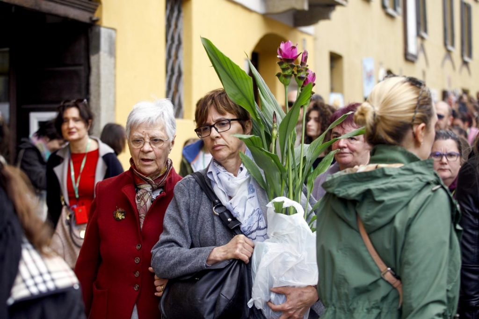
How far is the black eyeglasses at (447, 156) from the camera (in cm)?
450.0
